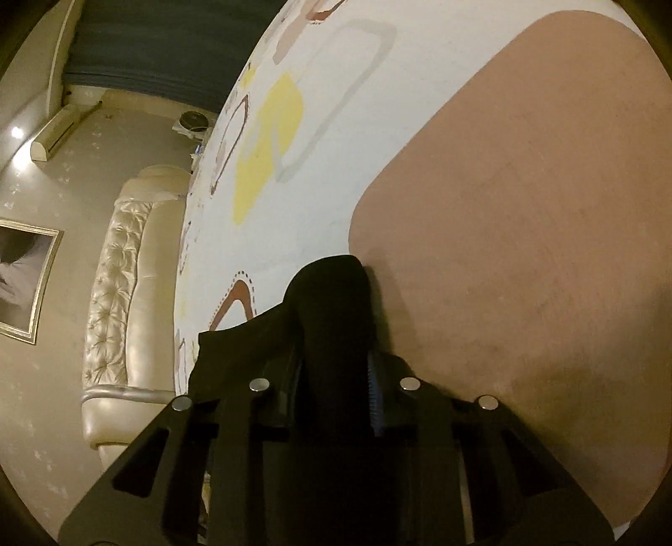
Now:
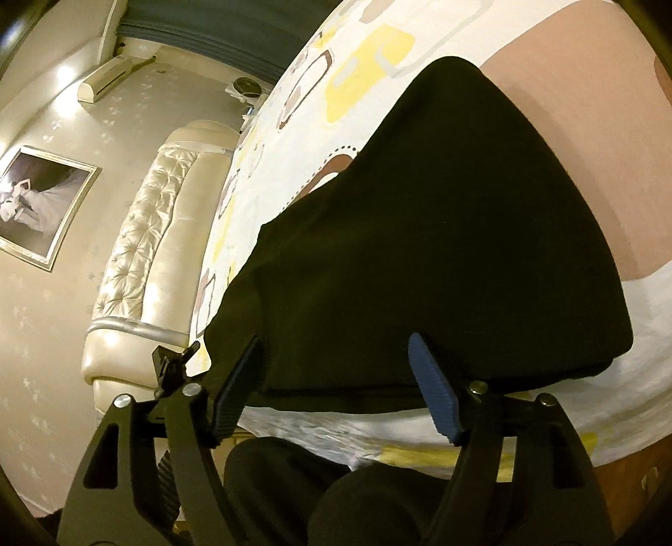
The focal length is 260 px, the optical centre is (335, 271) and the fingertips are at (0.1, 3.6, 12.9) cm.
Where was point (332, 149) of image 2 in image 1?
[237, 267]
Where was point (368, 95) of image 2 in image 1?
[260, 201]
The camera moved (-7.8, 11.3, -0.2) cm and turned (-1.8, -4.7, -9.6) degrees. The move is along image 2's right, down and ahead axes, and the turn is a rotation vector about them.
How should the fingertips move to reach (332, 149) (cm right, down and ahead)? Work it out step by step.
Same point in image 1: (237, 267)
Lens distortion: too large to triangulate
Depth ≈ 28.0 cm
Right of the camera ≈ -0.4 cm
Down from the camera ≈ -14.3 cm
Offset = (right, down, depth) - fingertips = (-0.4, -14.3, 28.0) - (0.1, 3.6, 12.9) = (-0.5, -17.9, 15.1) cm
Between the fingers? no
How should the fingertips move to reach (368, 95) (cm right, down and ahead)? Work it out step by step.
Same point in image 1: (260, 201)
Lens distortion: too large to triangulate
Depth ≈ 24.3 cm
Right of the camera ≈ 3.8 cm
Down from the camera ≈ -19.9 cm
Offset = (right, down, depth) - fingertips = (3.8, -19.9, 24.3) - (0.1, 3.6, 12.9) = (3.7, -23.5, 11.4) cm
Between the fingers? no
